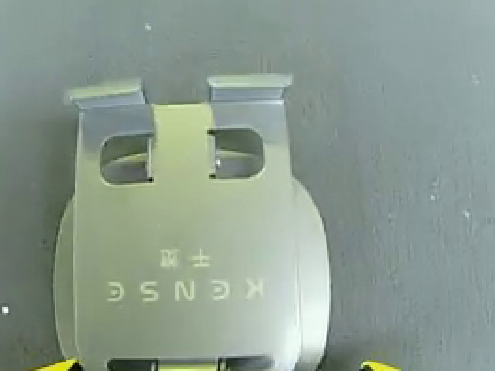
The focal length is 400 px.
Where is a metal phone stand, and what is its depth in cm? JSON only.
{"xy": [191, 268], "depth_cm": 9.8}
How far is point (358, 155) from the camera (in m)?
0.122
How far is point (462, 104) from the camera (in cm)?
12.6
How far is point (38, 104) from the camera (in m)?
0.125
